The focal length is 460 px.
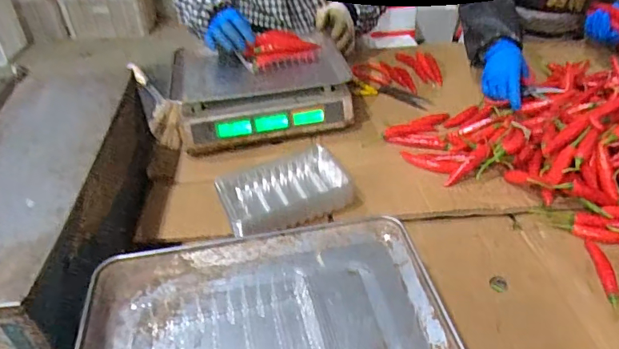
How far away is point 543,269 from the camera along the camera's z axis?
610 mm

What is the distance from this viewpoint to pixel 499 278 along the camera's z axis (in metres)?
0.603

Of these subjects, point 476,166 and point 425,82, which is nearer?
point 476,166

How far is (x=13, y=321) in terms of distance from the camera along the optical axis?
40.9cm

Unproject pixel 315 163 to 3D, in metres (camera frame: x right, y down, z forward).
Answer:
(0.009, -0.017, 0.731)

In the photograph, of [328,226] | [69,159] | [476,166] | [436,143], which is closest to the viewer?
[328,226]

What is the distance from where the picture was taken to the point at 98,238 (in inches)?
22.18

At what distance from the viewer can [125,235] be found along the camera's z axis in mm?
657

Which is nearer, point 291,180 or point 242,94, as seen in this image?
point 291,180

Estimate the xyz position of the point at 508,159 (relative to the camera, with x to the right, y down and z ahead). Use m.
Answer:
(0.305, -0.023, 0.709)

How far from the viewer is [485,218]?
0.680 meters

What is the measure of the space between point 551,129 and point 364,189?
0.308m

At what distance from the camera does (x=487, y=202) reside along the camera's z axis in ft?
2.289

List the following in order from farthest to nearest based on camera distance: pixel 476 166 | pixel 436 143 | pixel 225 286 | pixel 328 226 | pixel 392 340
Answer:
pixel 436 143 → pixel 476 166 → pixel 328 226 → pixel 225 286 → pixel 392 340

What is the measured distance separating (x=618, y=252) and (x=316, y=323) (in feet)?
1.456

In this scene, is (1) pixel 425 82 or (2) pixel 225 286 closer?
(2) pixel 225 286

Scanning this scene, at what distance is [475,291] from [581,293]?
127 millimetres

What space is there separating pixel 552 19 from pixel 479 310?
828 millimetres

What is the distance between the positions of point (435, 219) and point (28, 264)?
1.660 feet

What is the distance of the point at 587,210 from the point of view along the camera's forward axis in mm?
667

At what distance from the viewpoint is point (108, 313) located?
444 mm

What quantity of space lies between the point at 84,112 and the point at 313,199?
1.152 feet

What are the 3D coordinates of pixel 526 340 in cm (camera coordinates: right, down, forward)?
(25.0, 19.1, 53.2)
